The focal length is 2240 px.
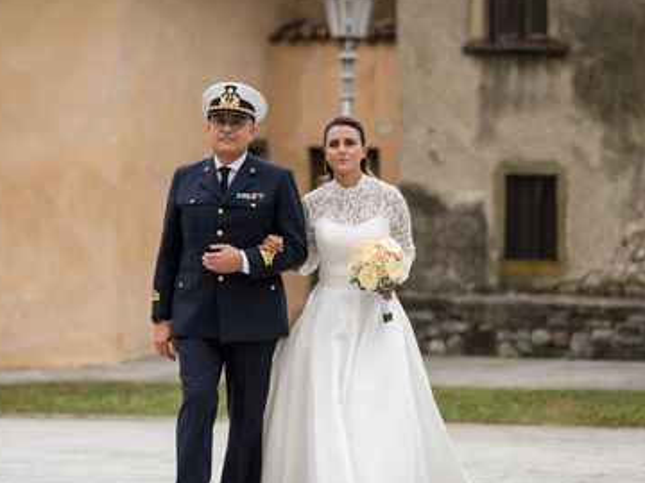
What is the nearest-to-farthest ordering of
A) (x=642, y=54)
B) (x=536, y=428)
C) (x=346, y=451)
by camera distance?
1. (x=346, y=451)
2. (x=536, y=428)
3. (x=642, y=54)

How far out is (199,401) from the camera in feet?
33.6

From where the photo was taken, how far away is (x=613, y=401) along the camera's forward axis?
18912mm

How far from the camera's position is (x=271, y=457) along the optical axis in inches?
411

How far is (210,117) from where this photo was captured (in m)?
10.4

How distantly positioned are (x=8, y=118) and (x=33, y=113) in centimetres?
30

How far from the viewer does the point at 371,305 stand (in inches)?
415

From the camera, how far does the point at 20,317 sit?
24.8 metres

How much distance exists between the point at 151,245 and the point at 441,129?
356cm

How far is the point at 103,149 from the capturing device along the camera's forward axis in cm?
2468

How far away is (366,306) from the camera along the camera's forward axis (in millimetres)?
10552

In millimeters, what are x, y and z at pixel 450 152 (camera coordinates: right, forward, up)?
(1413, 24757, 979)

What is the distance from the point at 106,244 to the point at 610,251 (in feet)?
18.0

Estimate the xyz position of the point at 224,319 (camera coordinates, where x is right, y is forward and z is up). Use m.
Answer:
(-0.45, 10.28, -0.36)

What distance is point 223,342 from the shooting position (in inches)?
404

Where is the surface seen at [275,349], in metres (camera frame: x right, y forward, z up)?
(-0.23, 10.61, -0.51)

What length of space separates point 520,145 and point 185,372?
570 inches

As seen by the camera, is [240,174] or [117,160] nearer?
[240,174]

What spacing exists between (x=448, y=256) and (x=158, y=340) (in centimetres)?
1446

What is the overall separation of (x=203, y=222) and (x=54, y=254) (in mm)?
14574

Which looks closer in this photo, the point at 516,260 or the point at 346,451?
the point at 346,451

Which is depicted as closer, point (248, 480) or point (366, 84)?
point (248, 480)

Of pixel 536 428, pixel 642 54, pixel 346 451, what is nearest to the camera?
pixel 346 451
